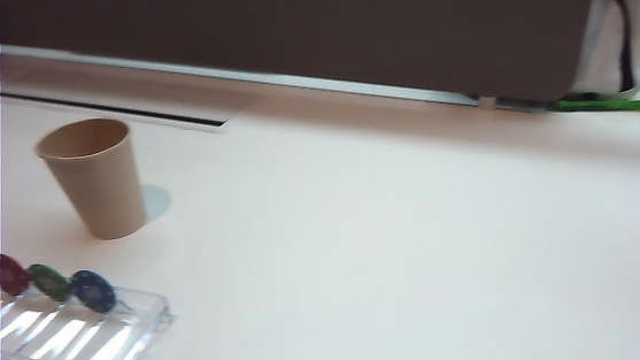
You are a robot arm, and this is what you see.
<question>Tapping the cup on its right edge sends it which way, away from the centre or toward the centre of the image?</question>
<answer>away from the centre</answer>
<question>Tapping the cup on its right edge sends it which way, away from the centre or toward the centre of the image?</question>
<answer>away from the centre</answer>
